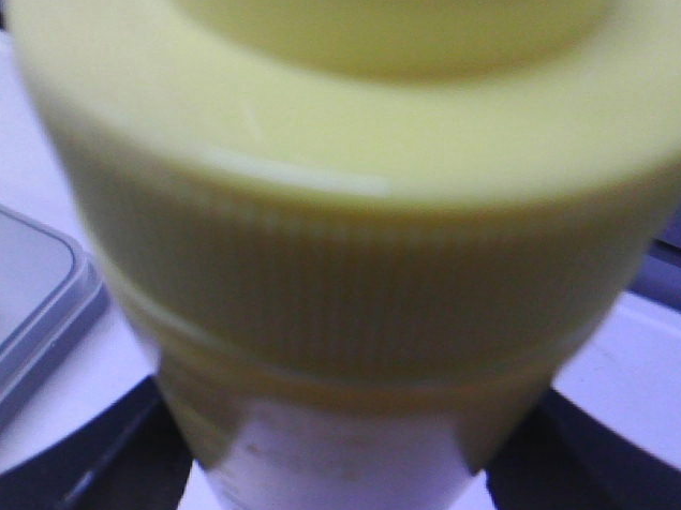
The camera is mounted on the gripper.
Between point x=636, y=163 and point x=364, y=486, the more distant from the lens is point x=636, y=163.
Comparing point x=90, y=195 and point x=567, y=95, the smaller distance from the camera belongs to point x=90, y=195.
The photo places point x=179, y=470 at a depth of 9.7 cm.
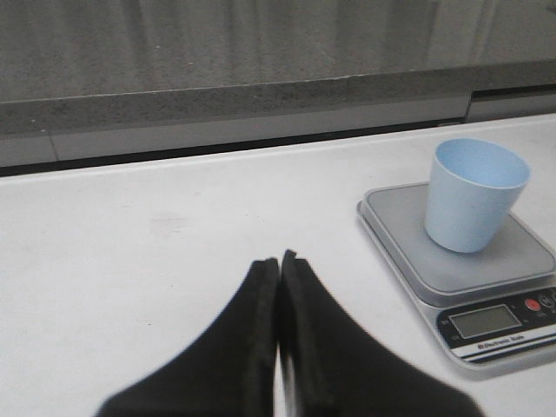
Comparing point x=142, y=241 and point x=378, y=145, the smaller distance from the camera belongs to point x=142, y=241.
The photo places point x=9, y=148 at a depth of 51.2 cm.
